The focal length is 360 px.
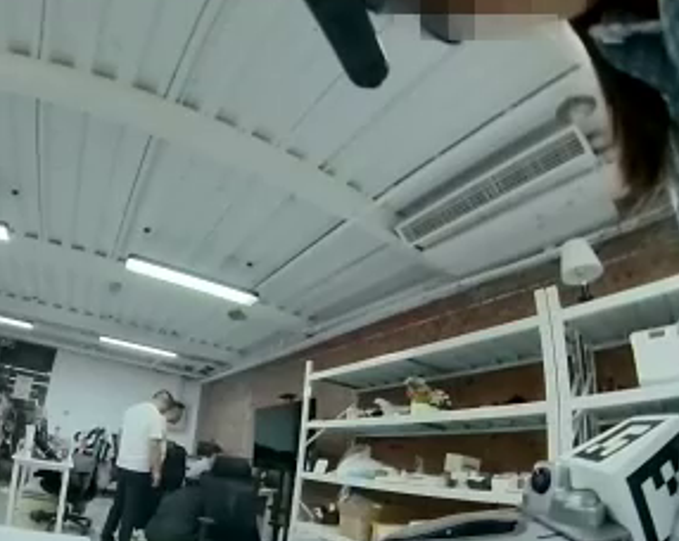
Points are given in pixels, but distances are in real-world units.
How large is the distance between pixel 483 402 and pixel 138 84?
2.973 m

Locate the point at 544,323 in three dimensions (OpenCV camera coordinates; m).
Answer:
(1.069, 0.222, 1.866)

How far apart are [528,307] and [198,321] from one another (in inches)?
153.32

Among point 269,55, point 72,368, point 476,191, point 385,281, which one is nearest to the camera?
point 269,55

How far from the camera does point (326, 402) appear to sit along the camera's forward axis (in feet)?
11.955

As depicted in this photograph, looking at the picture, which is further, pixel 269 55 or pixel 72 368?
pixel 72 368

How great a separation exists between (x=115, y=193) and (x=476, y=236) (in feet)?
8.620

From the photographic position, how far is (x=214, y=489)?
234.0 cm

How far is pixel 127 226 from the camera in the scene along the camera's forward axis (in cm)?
280.9

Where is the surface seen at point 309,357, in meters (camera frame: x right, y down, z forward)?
(-0.333, 1.035, 4.318)

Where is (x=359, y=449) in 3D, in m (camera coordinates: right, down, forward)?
(0.214, 1.345, 2.588)

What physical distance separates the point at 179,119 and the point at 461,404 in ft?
8.719

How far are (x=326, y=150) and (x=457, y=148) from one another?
2.525 ft

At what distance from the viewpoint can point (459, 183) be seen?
249.9cm

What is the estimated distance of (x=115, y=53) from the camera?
5.258 ft

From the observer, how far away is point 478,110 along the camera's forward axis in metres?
2.083

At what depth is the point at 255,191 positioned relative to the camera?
2607mm

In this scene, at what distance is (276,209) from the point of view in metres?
2.786

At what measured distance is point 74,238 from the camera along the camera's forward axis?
2.851 meters

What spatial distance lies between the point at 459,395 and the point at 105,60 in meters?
3.117

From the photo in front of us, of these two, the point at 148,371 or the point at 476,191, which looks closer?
the point at 476,191

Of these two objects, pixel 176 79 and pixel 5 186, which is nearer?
pixel 176 79

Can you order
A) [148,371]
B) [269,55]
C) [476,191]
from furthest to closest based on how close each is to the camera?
[148,371]
[476,191]
[269,55]
